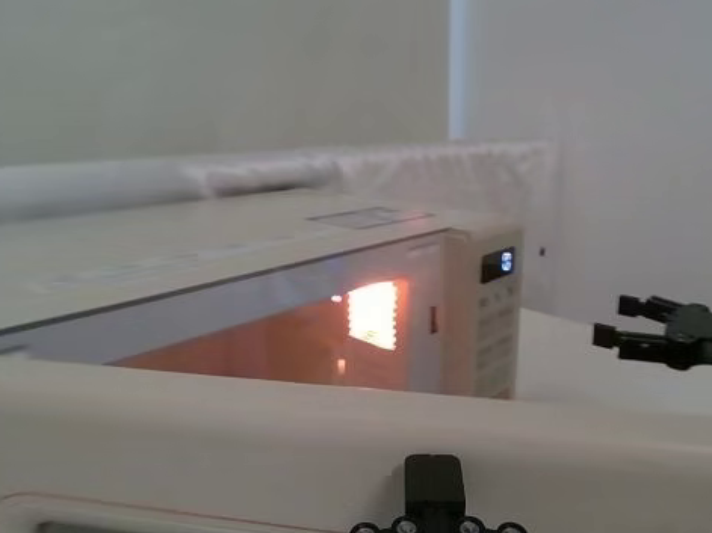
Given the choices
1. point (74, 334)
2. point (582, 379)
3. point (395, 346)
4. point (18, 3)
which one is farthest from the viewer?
point (582, 379)

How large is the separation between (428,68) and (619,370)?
0.622 meters

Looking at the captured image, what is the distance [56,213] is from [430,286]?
0.324 metres

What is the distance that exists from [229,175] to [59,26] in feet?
0.734

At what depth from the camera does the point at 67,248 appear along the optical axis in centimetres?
39.7

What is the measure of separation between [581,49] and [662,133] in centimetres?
20.4

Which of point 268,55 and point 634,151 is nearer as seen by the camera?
point 268,55

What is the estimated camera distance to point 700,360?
451 millimetres

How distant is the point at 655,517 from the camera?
0.163 meters

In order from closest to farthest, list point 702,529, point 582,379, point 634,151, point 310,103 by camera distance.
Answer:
point 702,529 → point 582,379 → point 310,103 → point 634,151

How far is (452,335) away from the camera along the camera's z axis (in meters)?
0.477

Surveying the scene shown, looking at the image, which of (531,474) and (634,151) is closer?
(531,474)

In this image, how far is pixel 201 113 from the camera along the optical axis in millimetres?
755

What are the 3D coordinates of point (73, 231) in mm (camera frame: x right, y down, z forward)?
(-210, -26, 459)

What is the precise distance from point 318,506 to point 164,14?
66.4 cm

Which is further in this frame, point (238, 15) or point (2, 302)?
point (238, 15)

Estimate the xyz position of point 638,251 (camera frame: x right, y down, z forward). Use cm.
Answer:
(49.4, -2.6, 101.6)

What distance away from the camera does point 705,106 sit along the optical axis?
0.899 metres

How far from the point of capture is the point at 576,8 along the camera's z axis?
0.996 metres

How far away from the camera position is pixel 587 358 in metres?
0.827

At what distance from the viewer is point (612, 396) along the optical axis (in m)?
0.717

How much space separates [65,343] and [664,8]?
3.248 feet

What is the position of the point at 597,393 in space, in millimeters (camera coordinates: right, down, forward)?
(300, 158, 727)
